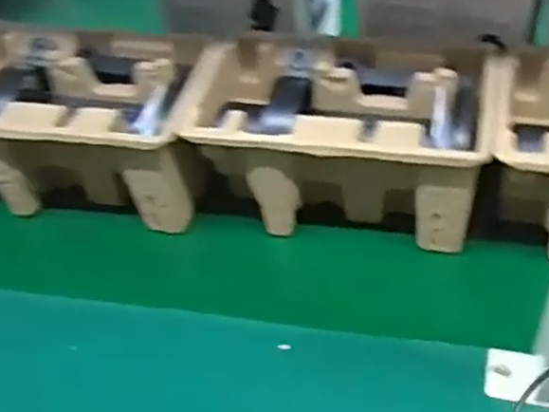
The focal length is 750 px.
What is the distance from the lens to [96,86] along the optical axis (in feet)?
2.176

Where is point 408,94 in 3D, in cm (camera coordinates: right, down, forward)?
(10.8, -8.8, 61.0)

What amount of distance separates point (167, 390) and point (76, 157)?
21.2 cm

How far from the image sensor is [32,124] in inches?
22.67

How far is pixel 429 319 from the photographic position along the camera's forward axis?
26.23 inches

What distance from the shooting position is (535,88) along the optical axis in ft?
1.973

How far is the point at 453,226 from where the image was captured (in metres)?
0.569

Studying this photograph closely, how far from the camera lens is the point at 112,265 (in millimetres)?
673

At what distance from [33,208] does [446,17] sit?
15.21 inches

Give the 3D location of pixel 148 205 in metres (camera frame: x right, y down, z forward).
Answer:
(-0.101, 0.001, 0.615)

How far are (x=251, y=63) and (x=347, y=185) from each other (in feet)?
0.440

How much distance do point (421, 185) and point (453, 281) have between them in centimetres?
12.4

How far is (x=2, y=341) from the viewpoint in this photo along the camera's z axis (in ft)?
1.891

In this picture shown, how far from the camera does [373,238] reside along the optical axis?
655mm

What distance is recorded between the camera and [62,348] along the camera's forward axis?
1.919 ft

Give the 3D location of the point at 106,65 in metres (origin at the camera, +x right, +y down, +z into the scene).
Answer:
(-0.140, -0.115, 0.658)

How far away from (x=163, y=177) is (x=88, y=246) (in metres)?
0.128
